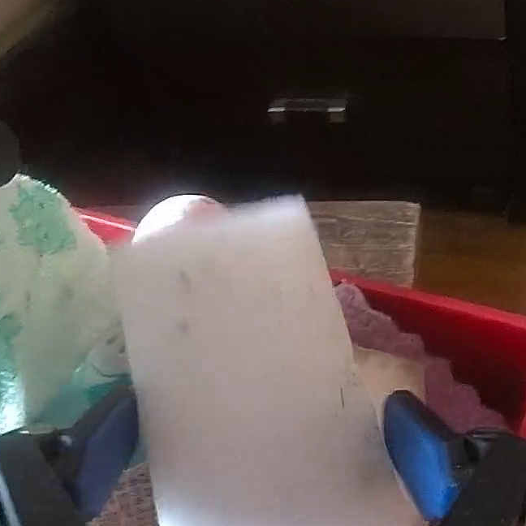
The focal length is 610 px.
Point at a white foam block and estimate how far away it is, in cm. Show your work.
Pixel: (265, 449)
Endpoints: (144, 432), (353, 360)
Size in the image = sqrt((353 - 144)^2 + (432 - 360)^2) = 221 px
True size: about 4.7 cm
Depth = focal length * true size / size in the image = 610 * 4.7 / 221 = 13.0 cm
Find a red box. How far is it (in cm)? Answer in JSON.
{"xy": [504, 354], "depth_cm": 21.1}
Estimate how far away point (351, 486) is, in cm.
11.9
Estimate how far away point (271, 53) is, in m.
0.629
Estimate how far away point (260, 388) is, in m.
0.126
